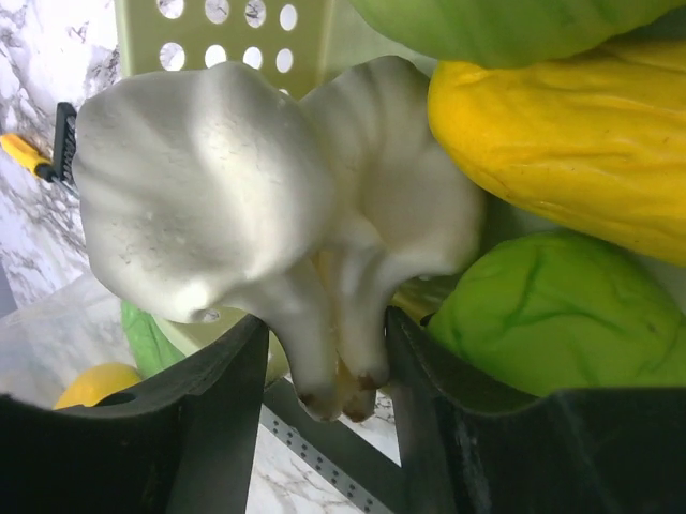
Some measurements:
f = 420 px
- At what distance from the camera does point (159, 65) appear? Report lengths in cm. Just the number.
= 13
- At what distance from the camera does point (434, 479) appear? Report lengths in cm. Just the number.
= 7
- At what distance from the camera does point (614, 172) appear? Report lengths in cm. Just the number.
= 9
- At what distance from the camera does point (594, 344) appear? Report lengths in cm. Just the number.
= 9
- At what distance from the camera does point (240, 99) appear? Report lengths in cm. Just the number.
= 10
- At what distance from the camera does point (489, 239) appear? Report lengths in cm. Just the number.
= 15
